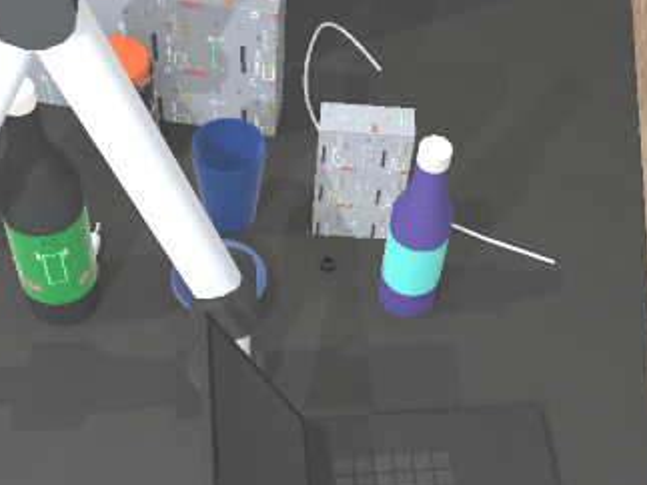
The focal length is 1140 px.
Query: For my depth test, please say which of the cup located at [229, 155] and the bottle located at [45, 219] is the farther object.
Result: Farther: the cup
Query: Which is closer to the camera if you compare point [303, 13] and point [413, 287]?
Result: Point [413, 287] is closer.
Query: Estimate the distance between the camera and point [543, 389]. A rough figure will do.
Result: It's roughly 45 inches from the lens.
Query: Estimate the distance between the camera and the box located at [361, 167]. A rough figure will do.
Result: Close to 46 inches.
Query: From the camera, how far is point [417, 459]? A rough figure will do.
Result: Roughly 42 inches.
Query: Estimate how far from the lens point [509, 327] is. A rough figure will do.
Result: Depth: 47 inches.
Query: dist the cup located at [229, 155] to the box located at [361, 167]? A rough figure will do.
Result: Around 6 inches.
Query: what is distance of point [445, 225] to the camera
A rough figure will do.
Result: Looks like 43 inches.
